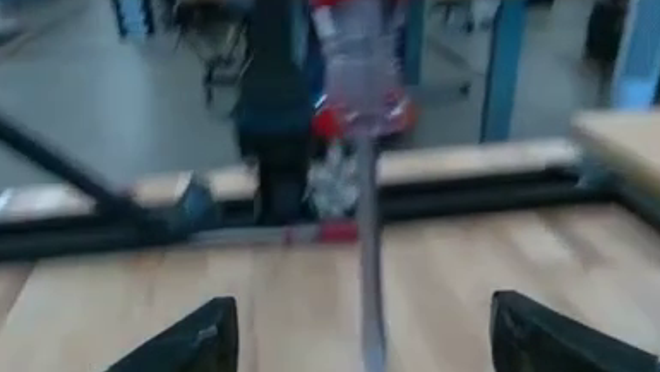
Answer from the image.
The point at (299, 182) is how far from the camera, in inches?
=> 22.5
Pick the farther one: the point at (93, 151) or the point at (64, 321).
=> point at (93, 151)
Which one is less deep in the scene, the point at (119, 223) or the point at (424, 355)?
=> point at (424, 355)
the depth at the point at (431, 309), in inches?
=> 18.6
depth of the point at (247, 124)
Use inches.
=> 20.5
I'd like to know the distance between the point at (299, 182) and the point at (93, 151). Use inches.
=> 94.1
